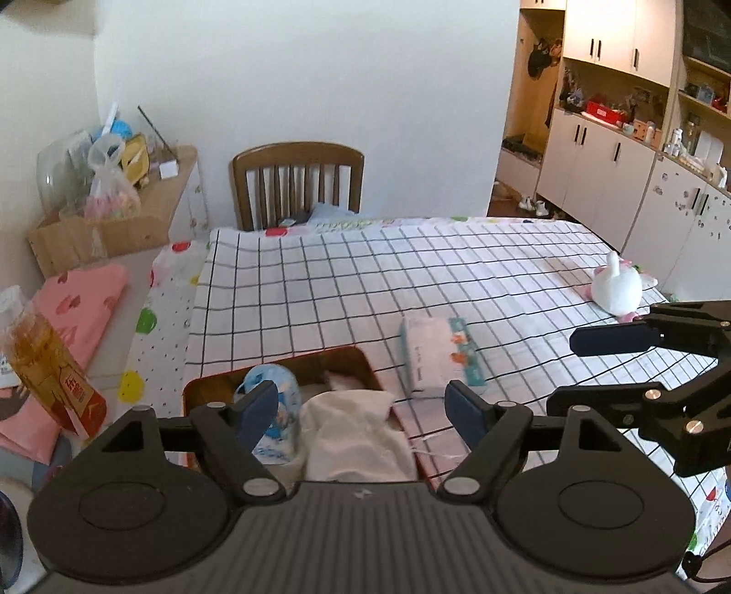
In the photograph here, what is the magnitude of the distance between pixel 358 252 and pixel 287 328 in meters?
0.207

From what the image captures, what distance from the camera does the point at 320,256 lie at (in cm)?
56.5

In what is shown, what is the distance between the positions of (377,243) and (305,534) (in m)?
0.578

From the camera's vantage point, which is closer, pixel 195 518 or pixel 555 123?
pixel 195 518

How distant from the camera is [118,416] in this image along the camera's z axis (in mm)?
302

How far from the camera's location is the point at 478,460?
0.066 meters

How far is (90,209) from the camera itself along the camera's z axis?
512mm

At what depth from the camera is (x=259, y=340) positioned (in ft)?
1.371

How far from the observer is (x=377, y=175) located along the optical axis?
4.232ft

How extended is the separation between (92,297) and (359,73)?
1075mm

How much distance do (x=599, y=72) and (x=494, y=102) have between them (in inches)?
64.51

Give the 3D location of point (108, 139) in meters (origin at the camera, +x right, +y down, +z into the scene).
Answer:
(-0.444, -0.291, 0.423)

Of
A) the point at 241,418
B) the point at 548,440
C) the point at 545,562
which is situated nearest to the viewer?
the point at 545,562

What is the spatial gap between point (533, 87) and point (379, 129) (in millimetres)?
2407

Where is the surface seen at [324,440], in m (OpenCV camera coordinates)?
(-0.025, 0.090, 0.217)

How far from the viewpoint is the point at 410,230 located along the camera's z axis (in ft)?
2.131

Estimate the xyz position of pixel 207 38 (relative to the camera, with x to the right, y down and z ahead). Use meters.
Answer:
(-0.498, -0.859, 0.762)

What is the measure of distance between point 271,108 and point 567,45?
2382mm

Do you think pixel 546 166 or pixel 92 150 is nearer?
pixel 92 150

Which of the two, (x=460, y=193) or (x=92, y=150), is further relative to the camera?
(x=460, y=193)

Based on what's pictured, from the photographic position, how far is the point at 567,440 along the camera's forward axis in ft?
0.225

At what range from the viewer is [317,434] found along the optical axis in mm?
223

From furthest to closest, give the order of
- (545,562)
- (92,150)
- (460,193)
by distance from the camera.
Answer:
(460,193) > (92,150) > (545,562)
